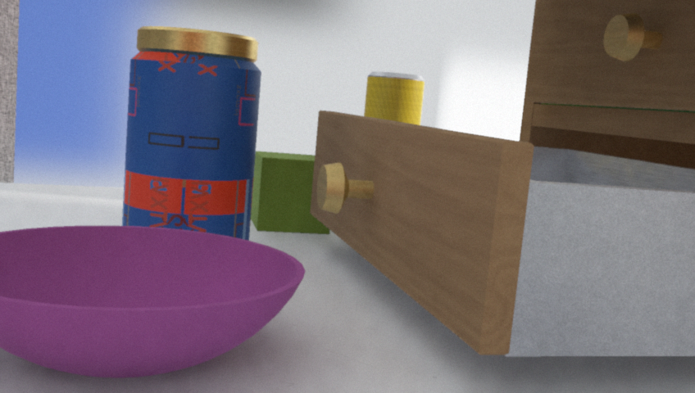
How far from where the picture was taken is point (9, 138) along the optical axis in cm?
518.7

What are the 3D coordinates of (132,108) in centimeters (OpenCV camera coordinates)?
(-12.9, -5.3, 44.8)

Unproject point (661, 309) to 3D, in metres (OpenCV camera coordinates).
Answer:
(0.122, 0.044, 0.290)

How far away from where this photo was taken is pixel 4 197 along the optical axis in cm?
62.3

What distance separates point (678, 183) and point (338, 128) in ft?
0.72

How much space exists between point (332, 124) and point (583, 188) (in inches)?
10.16

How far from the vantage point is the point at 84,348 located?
0.774 feet

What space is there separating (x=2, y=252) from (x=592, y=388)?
251 millimetres

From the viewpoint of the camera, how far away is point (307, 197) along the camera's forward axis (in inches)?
22.80

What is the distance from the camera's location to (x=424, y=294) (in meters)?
0.33

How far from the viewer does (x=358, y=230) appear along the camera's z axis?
0.43 meters

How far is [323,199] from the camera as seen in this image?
399mm

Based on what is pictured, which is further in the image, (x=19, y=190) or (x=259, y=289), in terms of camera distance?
(x=19, y=190)

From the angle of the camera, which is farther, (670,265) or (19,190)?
(19,190)

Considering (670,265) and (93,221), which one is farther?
(93,221)

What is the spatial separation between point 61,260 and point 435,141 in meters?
0.18

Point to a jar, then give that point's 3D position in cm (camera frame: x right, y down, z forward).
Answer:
[192, 131], at (-9.0, -3.8, 43.4)

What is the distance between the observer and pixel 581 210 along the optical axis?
0.28m
